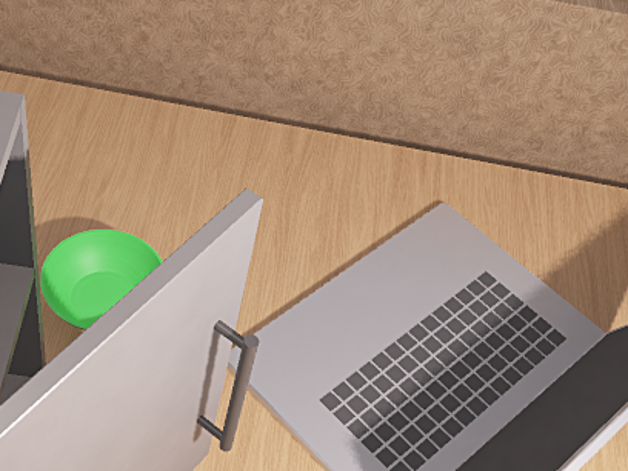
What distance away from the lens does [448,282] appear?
1.07m

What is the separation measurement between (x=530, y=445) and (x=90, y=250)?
1.568 feet

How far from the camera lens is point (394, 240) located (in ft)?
3.58

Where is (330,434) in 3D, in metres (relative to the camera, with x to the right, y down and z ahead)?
(0.015, 0.192, 0.923)

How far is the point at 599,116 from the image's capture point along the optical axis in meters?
1.20

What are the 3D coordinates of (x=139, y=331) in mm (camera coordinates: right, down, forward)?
(-104, 57, 561)

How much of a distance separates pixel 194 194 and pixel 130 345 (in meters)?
0.55

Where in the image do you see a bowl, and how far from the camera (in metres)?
[94,273], 0.999 metres

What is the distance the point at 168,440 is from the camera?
0.75m

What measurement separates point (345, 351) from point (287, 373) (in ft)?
0.22

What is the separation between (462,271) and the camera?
1.08m

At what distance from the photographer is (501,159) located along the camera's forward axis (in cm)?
126.7

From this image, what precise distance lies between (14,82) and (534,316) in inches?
26.49

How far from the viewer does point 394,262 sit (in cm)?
107.3

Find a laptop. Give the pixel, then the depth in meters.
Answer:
(464,374), 0.995 meters

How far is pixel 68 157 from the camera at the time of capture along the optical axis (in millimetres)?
1099
